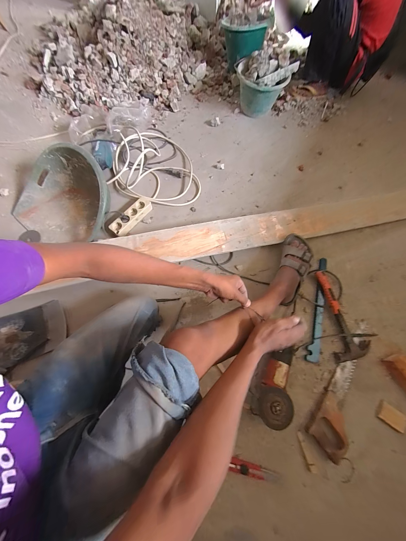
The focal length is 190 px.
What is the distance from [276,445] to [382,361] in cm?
44.8

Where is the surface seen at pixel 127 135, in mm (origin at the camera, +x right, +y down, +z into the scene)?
(-368, -660, 942)

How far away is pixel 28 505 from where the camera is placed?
0.262 meters

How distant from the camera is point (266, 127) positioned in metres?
1.079

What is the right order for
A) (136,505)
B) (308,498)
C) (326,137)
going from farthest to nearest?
(326,137)
(308,498)
(136,505)

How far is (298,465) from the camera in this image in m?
0.552

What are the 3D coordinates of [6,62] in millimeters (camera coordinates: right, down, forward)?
(-1227, -1300, 1210)

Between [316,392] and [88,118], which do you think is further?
[88,118]

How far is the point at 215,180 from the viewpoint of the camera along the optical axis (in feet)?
3.024

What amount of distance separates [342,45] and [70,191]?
1484 millimetres

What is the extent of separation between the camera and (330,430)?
0.561m

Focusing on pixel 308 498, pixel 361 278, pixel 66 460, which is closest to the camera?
pixel 66 460

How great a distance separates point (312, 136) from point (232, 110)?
46.8cm

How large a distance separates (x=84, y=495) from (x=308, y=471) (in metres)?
0.602

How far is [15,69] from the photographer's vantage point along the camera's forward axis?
1207 millimetres

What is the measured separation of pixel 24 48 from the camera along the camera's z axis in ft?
4.100

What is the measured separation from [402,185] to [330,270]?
0.609m

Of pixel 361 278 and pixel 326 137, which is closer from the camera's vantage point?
pixel 361 278

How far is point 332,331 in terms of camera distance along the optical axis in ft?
2.232

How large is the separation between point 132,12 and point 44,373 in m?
1.831

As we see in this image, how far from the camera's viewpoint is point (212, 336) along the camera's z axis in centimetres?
39.7

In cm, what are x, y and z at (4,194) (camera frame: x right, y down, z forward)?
(-88.9, -34.0, 86.5)

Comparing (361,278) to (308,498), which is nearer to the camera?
(308,498)
